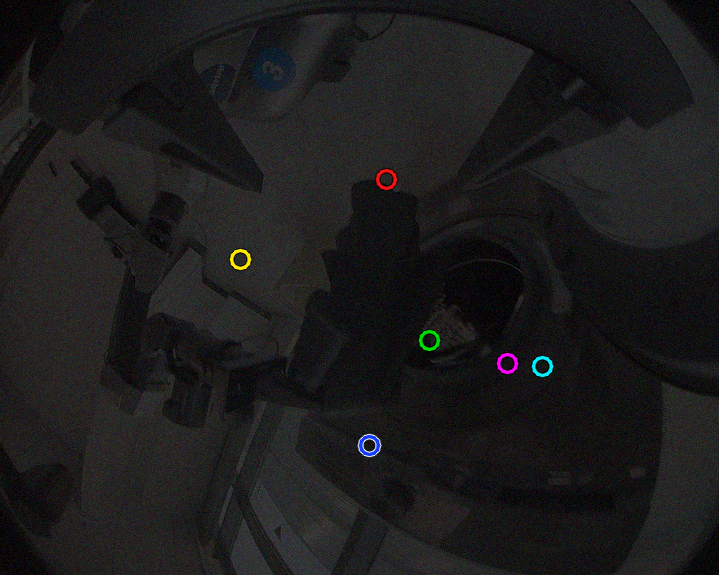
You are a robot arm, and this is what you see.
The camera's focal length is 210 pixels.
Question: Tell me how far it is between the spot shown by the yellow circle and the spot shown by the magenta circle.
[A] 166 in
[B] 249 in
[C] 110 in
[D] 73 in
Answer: D

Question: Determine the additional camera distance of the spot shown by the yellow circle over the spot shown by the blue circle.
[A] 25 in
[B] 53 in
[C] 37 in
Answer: B

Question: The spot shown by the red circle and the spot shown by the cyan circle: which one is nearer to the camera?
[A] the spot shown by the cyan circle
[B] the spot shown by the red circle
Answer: A

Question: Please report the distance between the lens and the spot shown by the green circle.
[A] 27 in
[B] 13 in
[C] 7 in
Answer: A

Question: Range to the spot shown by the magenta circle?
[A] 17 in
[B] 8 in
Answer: B

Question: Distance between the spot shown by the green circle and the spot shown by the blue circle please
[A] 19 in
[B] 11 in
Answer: A

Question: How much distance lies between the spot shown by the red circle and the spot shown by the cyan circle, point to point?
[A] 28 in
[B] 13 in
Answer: A

